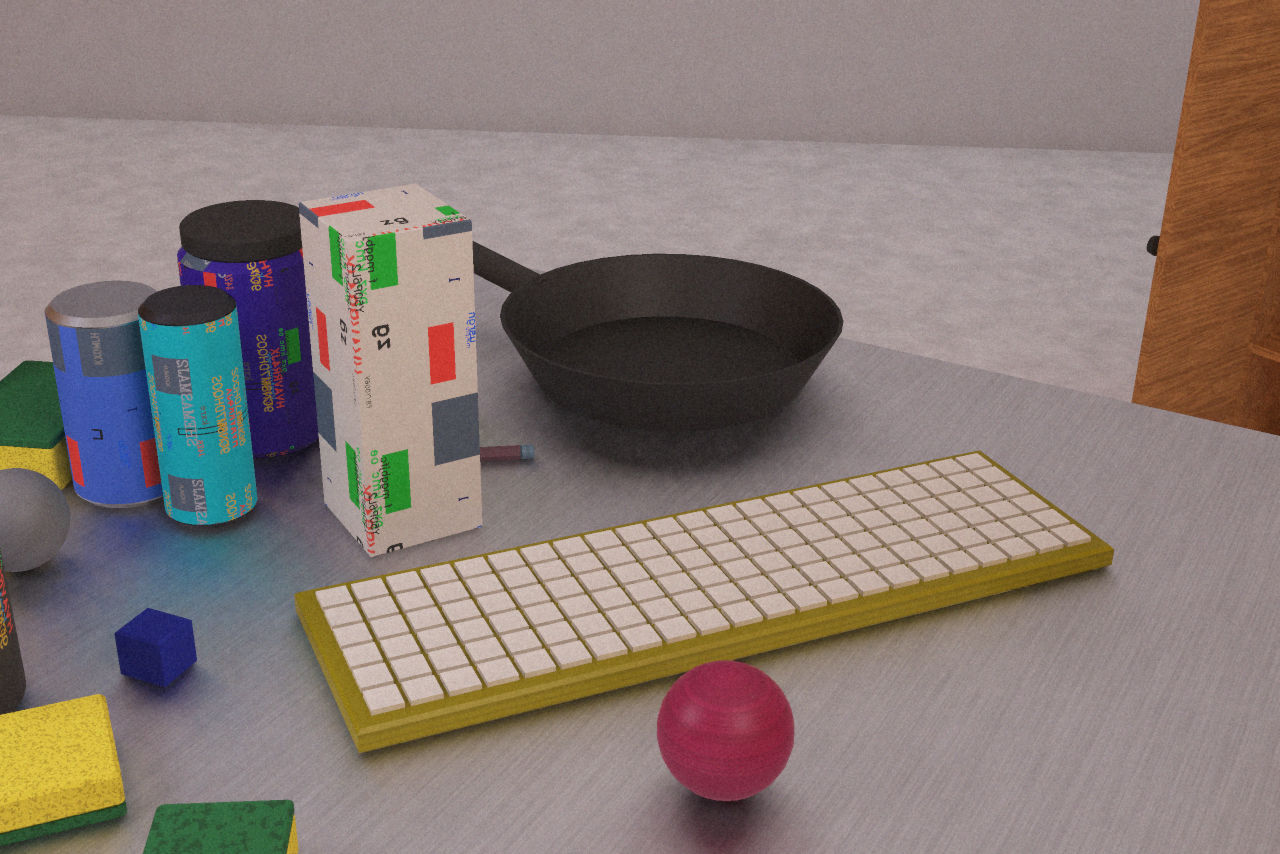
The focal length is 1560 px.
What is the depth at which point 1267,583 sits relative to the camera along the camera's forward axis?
87.2 centimetres

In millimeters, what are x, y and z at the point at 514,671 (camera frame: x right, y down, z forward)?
(-61, 118, 758)

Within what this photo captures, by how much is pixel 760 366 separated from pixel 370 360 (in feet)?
1.199

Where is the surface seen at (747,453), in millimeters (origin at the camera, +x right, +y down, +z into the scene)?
(69, 17, 1004)

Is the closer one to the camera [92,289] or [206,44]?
[92,289]

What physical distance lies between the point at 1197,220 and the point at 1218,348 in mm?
241

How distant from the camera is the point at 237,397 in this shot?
0.886 m

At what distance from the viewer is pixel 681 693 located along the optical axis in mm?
682

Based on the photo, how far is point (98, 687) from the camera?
2.525ft

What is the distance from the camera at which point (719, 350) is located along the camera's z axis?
1141mm

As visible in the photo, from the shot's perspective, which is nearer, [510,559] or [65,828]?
[65,828]

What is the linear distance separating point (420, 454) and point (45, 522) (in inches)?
8.00

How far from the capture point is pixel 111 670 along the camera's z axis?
78.3 centimetres

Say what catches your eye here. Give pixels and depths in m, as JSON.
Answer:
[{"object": "block", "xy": [156, 647], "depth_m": 0.758}, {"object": "keyboard", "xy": [678, 593], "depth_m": 0.825}]

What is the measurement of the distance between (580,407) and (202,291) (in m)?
0.269

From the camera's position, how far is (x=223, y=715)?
2.464ft

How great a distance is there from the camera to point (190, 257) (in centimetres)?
94.0

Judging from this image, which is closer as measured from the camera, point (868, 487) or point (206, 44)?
point (868, 487)
